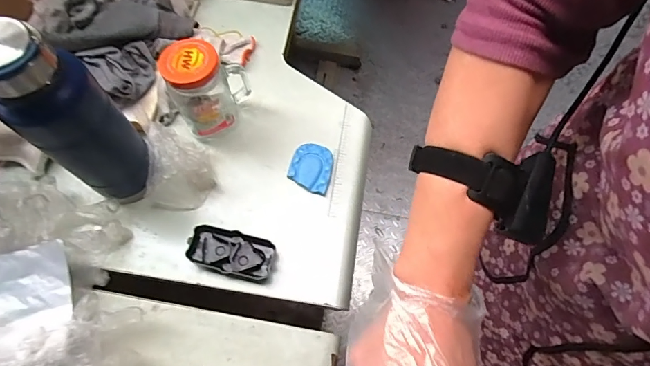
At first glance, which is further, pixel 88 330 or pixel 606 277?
pixel 88 330

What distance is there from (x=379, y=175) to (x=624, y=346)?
1.153m

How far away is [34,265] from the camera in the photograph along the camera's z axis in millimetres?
486

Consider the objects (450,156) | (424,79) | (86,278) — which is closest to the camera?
(450,156)

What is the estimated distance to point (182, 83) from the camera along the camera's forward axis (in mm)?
494

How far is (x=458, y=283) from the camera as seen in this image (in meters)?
0.295

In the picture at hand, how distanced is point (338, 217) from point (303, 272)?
0.093m

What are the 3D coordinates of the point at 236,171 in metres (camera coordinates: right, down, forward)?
(-0.131, -0.017, 0.601)

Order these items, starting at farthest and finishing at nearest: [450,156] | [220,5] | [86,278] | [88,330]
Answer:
[220,5], [86,278], [88,330], [450,156]

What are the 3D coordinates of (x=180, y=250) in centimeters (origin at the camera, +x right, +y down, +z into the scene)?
(-19.7, 9.1, 55.0)

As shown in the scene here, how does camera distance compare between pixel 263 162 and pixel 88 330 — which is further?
pixel 263 162

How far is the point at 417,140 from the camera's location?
1559 mm

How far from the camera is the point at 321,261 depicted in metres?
0.555

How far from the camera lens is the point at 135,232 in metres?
0.556

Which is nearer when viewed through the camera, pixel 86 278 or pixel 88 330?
pixel 88 330

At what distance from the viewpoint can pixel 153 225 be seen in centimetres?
56.4

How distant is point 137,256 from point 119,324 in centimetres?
10.0

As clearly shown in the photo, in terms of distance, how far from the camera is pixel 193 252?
53.3 cm

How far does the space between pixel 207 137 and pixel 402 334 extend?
0.437m

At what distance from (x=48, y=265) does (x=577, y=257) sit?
0.566 m

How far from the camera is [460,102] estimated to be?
0.967 ft

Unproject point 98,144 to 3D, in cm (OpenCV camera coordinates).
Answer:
(-25.8, -4.3, 46.1)

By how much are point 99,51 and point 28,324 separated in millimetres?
387
